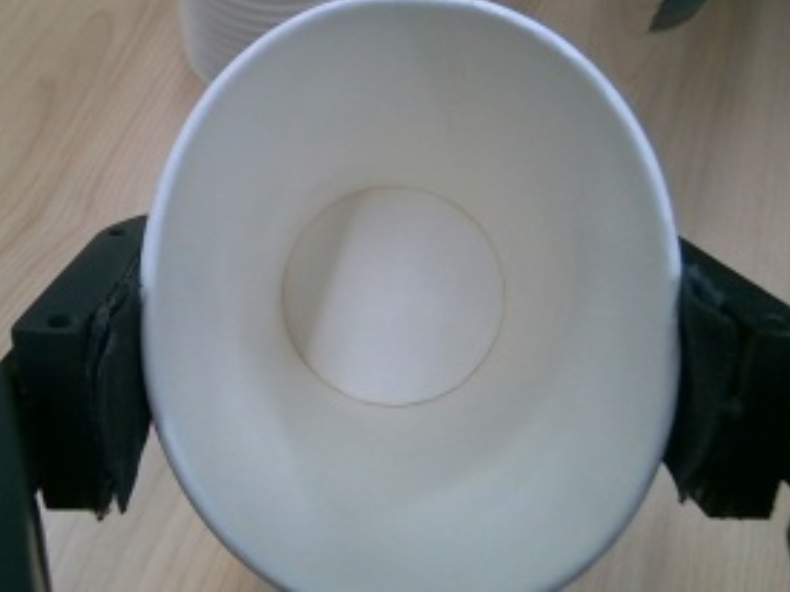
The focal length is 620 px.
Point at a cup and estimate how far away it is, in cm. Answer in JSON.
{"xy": [397, 291], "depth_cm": 13.3}
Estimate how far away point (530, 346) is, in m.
0.109
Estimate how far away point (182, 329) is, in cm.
8.9
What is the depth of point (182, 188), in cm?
8.4
